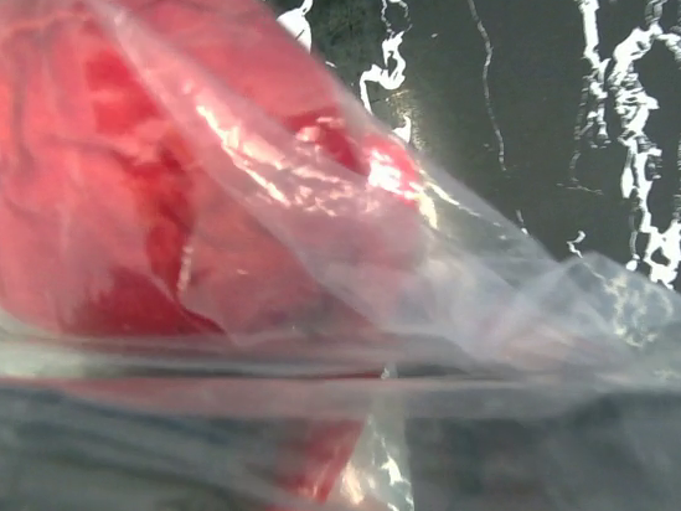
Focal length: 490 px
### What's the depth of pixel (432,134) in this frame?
21.7 centimeters

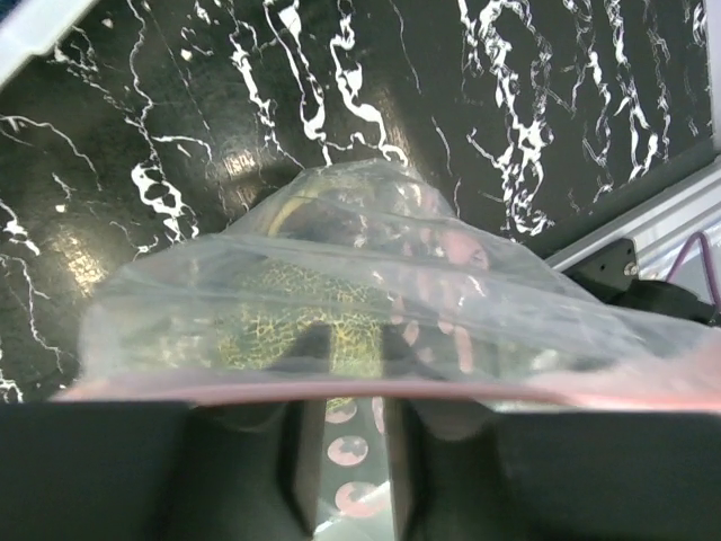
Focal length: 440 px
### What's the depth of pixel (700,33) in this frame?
46.1 centimeters

